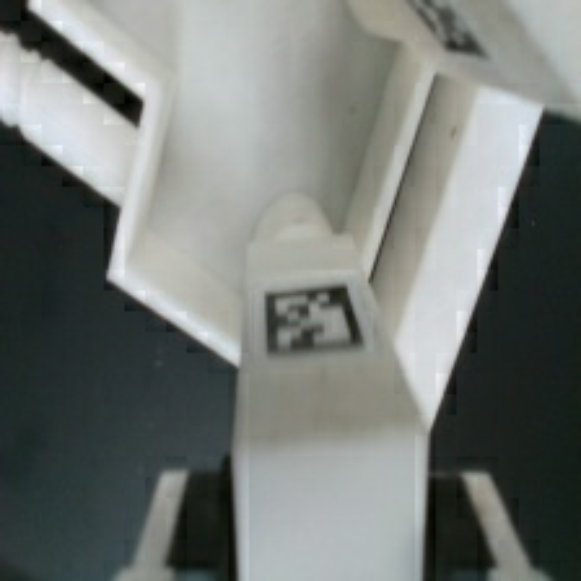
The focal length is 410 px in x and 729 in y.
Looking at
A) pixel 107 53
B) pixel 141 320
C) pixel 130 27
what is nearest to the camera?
pixel 107 53

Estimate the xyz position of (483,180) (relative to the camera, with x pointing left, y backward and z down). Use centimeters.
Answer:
(-5.7, -12.5, -1.8)

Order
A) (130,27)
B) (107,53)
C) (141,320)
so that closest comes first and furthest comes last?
(107,53) → (130,27) → (141,320)

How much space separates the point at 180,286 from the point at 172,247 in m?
0.019

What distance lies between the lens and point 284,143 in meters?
0.143

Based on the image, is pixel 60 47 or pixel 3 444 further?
pixel 3 444

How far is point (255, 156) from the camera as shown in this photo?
0.143 m

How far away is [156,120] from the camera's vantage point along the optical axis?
0.115 metres

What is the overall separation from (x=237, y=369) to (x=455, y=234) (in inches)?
3.30

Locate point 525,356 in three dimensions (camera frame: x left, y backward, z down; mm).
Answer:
(-96, -171, 17)

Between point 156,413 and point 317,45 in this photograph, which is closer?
point 317,45

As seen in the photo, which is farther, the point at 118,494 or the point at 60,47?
the point at 118,494

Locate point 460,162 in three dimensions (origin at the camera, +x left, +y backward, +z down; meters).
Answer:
(-0.050, -0.124, -0.021)

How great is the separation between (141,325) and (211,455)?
0.040 meters

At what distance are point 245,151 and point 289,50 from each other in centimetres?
2.4

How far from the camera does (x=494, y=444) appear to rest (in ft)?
0.585

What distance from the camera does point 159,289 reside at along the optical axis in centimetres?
12.2

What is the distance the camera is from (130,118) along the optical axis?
0.448 feet

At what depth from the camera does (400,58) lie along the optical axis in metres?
0.135

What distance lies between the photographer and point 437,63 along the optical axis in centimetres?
10.7

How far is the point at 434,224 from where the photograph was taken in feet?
0.418

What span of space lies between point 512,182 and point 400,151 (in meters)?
0.035

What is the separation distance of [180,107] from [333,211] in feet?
0.186
